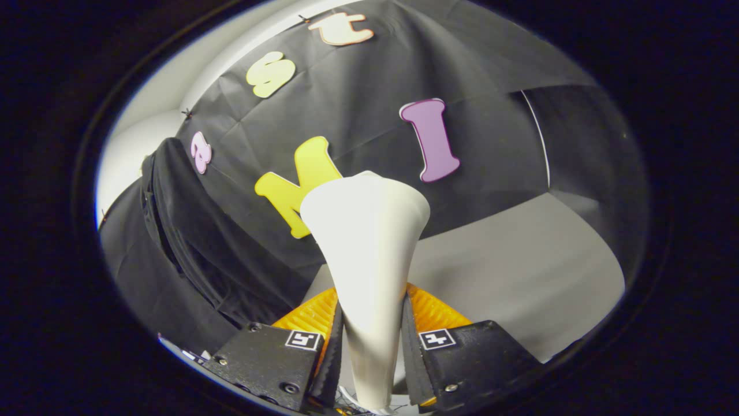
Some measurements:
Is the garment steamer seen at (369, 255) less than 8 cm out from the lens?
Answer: no
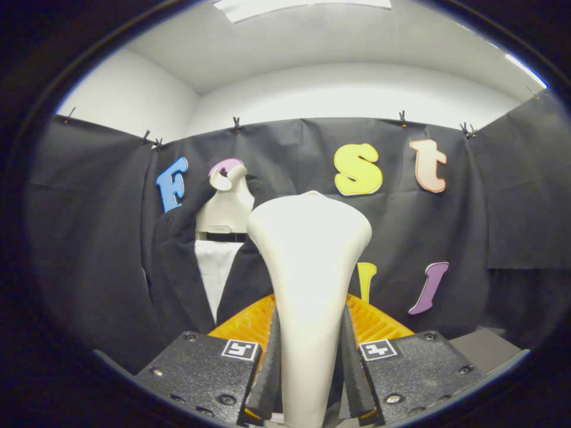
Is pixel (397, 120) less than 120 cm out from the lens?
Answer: yes
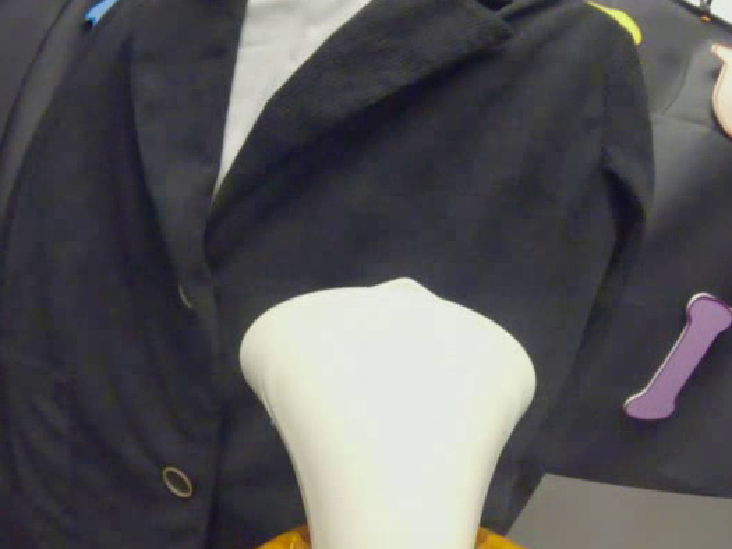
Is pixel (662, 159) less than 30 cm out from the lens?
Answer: no
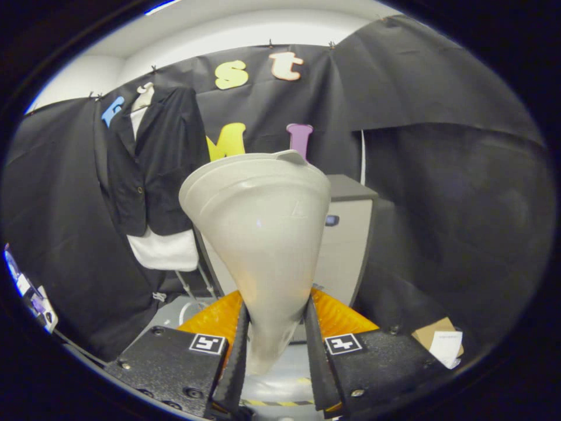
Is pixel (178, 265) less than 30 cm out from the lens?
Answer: no
